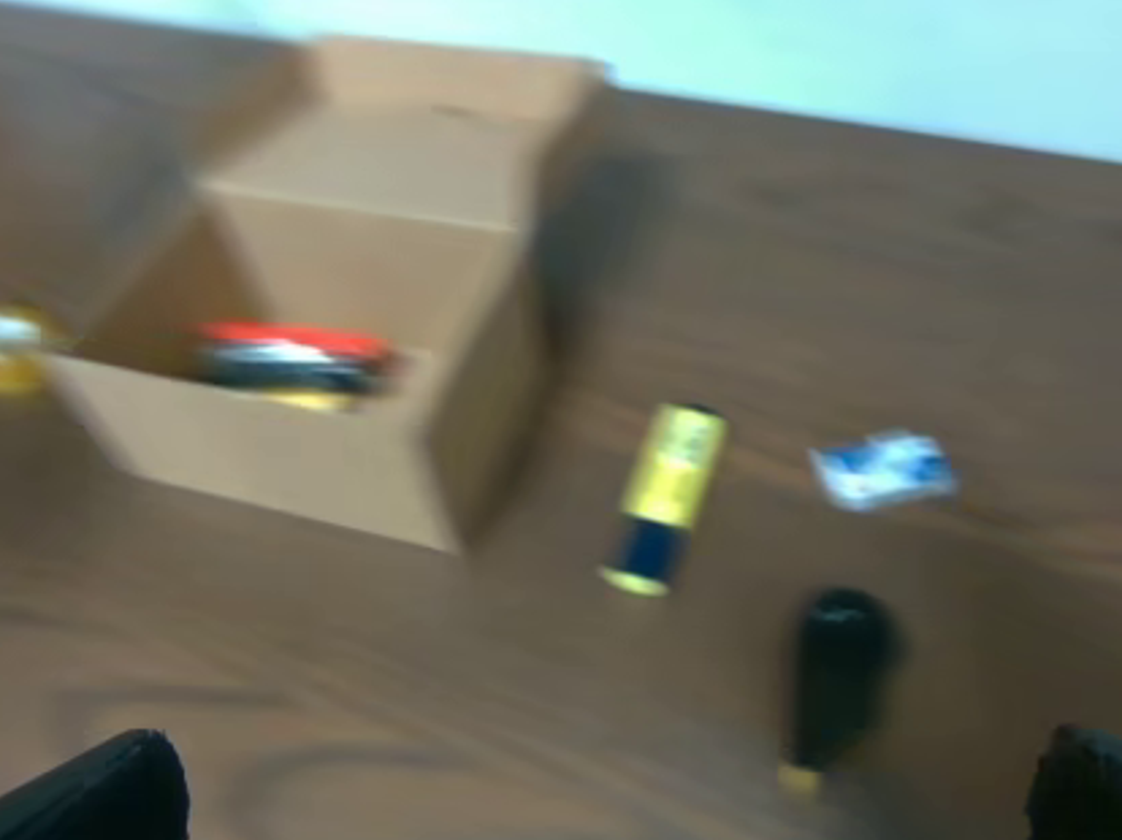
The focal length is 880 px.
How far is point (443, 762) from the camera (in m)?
0.382
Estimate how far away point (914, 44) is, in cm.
60.8
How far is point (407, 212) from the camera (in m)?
0.454
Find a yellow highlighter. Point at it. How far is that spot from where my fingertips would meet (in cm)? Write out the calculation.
Where the fingertips would meet: at (594, 798), depth ~ 9.5 cm
Yellow highlighter: at (687, 440), depth ~ 46.1 cm
Ahead = object depth - fingertip depth = 46.1 - 9.5 = 36.6 cm
Right of the fingertips ~ 4.8 cm
Down from the fingertips ~ -5.3 cm
Straight-line distance = sqrt(ahead**2 + right**2 + down**2) = sqrt(36.6**2 + 4.8**2 + (-5.3)**2) = 37.3 cm
